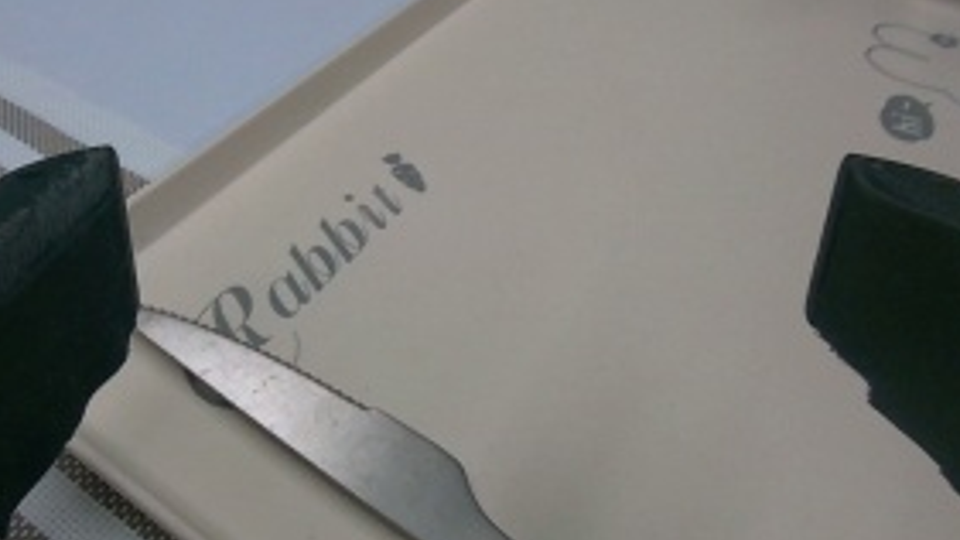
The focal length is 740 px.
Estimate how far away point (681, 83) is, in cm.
28.1
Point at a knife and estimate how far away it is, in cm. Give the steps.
Pixel: (380, 459)
Edge pixels: (355, 496), (406, 427)
Apparent size = sqrt((406 - 355)^2 + (496 - 427)^2) = 86 px
Real size: about 1.9 cm
Depth = focal length * real size / apparent size = 740 * 1.9 / 86 = 16.3 cm
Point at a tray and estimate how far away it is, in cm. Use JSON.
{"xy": [650, 145], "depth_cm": 25.2}
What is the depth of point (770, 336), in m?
0.196
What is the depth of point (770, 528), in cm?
15.8
